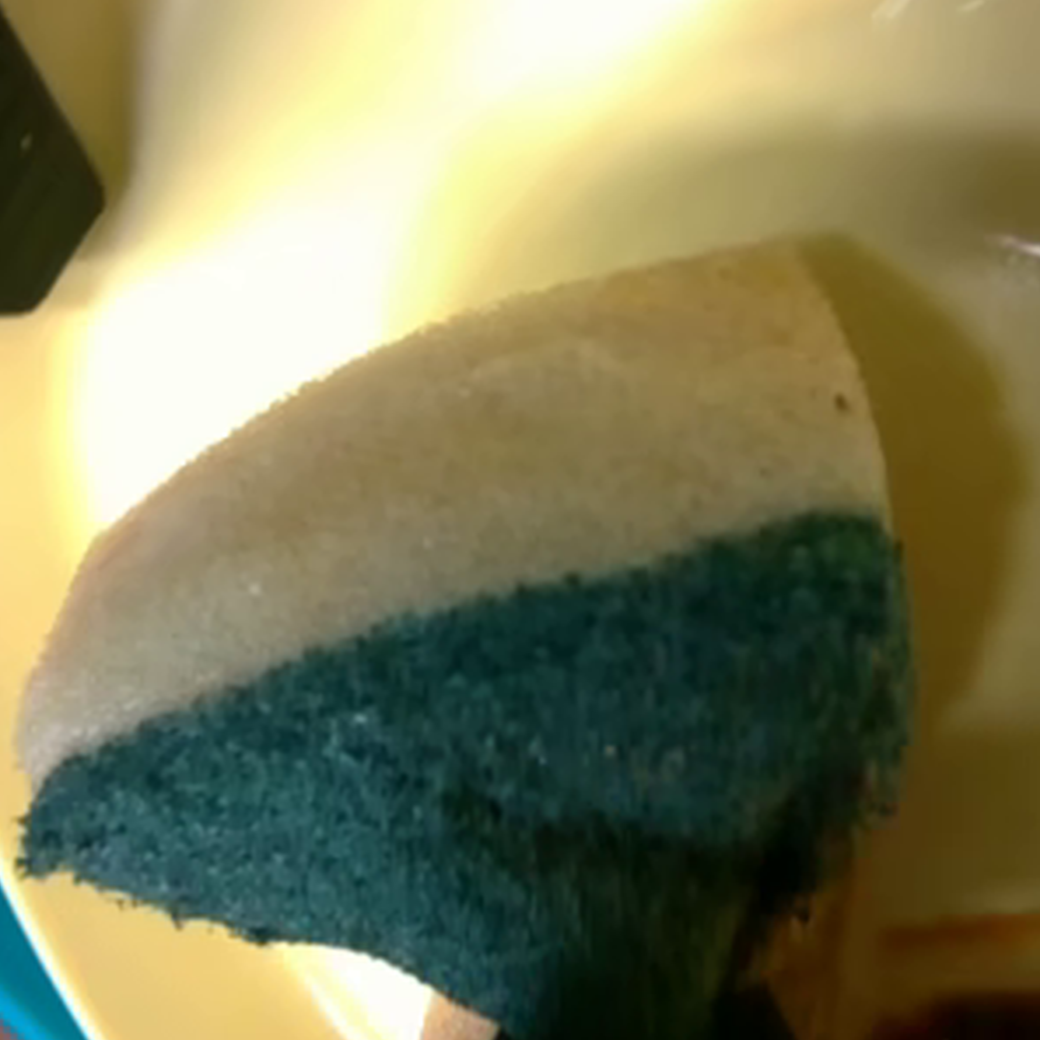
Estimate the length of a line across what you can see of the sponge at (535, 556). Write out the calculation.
Actual span ≈ 5.2 cm
Opposite edges: (367, 955), (659, 265)
Span in pixels = √((659 - 367)² + (955 - 265)²) = 749 px
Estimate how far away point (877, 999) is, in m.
0.10
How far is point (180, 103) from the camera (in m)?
0.10
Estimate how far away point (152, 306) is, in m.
0.11
